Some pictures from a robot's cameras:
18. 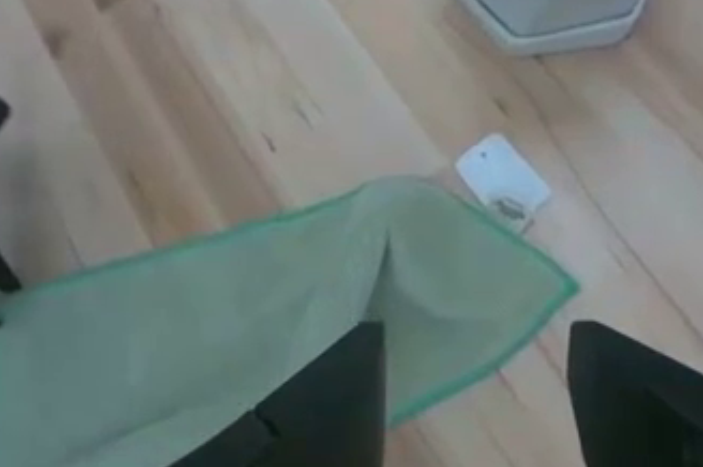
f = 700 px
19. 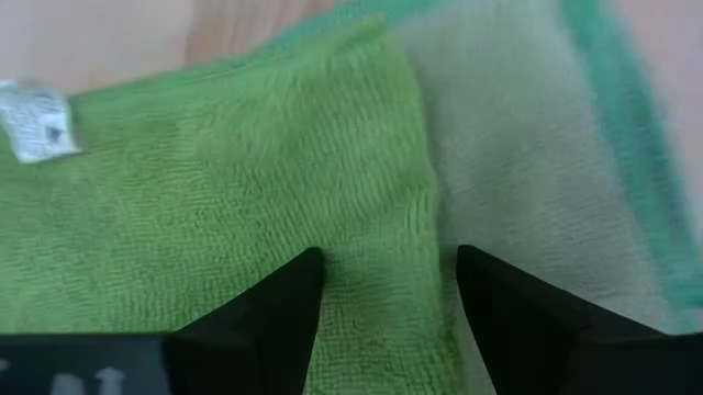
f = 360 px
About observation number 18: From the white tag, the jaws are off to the left as seen in the photo.
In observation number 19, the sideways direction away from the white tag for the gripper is right.
